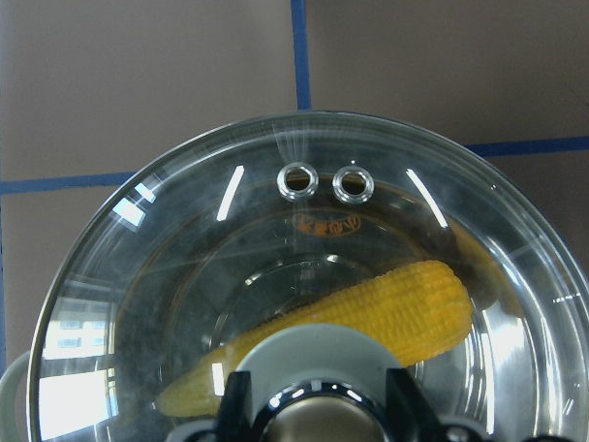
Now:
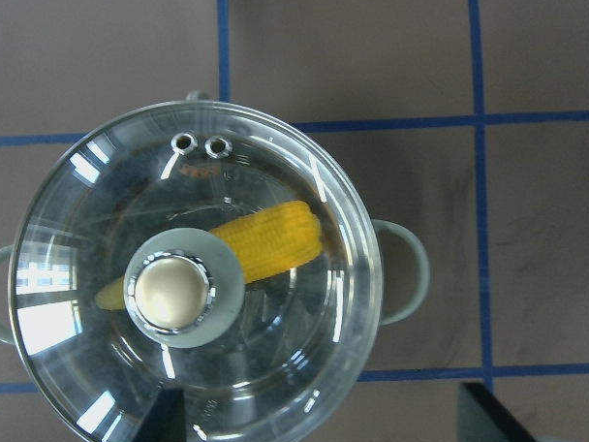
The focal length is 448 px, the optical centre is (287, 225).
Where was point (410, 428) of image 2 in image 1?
out of view
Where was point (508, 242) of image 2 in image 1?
out of view
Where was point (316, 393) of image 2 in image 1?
out of view
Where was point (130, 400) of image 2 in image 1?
out of view
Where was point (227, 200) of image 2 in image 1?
[327, 258]
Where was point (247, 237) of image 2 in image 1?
[373, 319]
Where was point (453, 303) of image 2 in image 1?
out of view
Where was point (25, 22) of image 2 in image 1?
[54, 38]
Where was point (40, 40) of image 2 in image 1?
[72, 58]
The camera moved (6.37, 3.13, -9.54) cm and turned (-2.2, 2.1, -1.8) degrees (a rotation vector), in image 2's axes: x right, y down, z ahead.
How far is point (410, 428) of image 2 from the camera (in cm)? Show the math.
Same point in image 1: out of view, so can't triangulate
Depth by eye ~ 41.7 cm
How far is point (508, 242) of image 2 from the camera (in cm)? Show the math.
Same point in image 1: out of view, so can't triangulate
Depth by eye ~ 41.9 cm
